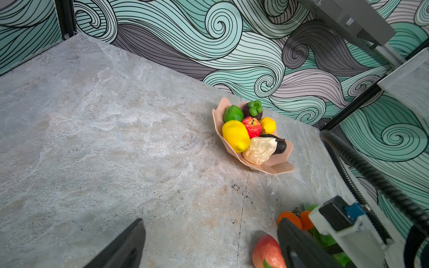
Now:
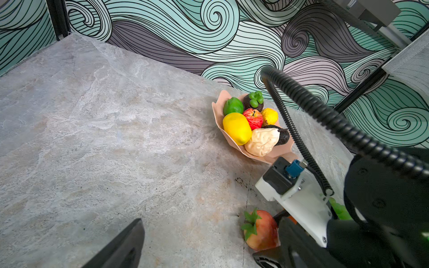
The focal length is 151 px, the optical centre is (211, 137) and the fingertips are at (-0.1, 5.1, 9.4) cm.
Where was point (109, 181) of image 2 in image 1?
[108, 182]
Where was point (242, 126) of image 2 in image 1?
[240, 134]
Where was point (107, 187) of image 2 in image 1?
[106, 189]
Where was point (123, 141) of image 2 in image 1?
[123, 143]
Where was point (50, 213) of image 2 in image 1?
[48, 212]
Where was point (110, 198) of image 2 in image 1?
[108, 199]
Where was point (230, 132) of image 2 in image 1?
[228, 139]
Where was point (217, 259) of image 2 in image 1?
[211, 265]
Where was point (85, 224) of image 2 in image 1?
[82, 224]
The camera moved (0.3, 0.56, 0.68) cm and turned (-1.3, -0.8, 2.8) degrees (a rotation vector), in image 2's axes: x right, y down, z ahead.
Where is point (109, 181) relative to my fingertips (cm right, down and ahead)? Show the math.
Match in image 1: (108, 182)
Lens distortion: small
With the camera's turn undone = (108, 182) rotated by (1.3, 0.8, -2.8) degrees = (114, 183)
Shift in x = 114 − 109 = 5 px, too small to triangulate
Depth ≈ 23.7 cm
Right of the camera ≈ -16.0 cm
Down from the camera ≈ 6.3 cm
Offset = (right, down, depth) − fingertips = (-16.0, 6.3, 23.7) − (-0.1, 5.1, 9.4) = (-15.9, 1.2, 14.3) cm
Would the fingertips close on that exact spot? no
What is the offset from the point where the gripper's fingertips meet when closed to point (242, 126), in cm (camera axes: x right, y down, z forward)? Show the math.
Match in image 1: (240, 134)
Lens distortion: small
With the camera's turn undone = (240, 134) rotated by (1.3, 0.8, -2.8) degrees = (242, 129)
Shift in y = 129 − 126 = 3 px, too small to triangulate
Depth ≈ 33.5 cm
Right of the camera ≈ 6.8 cm
Down from the camera ≈ -2.2 cm
Offset = (right, down, depth) − fingertips = (6.8, -2.2, 33.5) − (-0.1, 5.1, 9.4) = (6.9, -7.3, 24.1) cm
Would the fingertips close on that exact spot? no
